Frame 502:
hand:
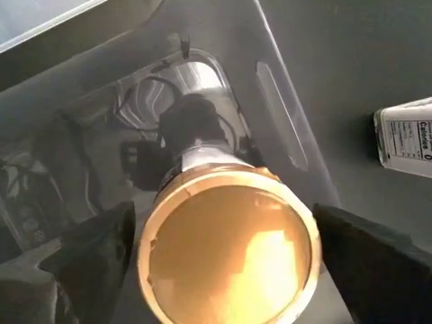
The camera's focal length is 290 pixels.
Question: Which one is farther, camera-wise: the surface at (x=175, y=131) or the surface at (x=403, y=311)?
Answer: surface at (x=175, y=131)

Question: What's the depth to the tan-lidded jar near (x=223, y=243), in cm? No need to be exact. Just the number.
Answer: 8

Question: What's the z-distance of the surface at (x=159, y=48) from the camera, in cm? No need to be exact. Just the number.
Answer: 19

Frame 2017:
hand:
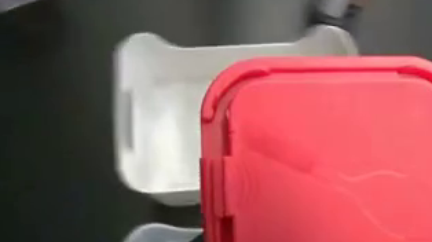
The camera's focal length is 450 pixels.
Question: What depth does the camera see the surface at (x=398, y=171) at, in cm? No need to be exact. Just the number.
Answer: 7

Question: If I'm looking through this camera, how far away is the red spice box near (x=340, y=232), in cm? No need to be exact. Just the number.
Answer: 7

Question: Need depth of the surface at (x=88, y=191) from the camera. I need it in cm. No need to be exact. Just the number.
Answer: 42

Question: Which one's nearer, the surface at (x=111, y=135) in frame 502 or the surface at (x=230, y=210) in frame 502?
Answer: surface at (x=230, y=210) in frame 502

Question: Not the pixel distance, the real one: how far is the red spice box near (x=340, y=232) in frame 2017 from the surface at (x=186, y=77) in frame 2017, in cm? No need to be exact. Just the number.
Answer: 39

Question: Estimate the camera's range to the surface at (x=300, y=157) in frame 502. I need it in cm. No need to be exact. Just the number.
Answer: 20

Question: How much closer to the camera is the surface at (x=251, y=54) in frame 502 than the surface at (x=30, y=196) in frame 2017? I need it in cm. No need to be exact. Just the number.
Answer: 23

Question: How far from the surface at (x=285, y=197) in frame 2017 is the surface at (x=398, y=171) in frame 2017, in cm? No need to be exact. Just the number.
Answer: 2

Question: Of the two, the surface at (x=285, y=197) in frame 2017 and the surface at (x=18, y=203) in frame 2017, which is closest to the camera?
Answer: surface at (x=285, y=197) in frame 2017

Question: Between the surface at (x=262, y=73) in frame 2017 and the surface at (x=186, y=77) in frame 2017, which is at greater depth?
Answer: surface at (x=186, y=77) in frame 2017

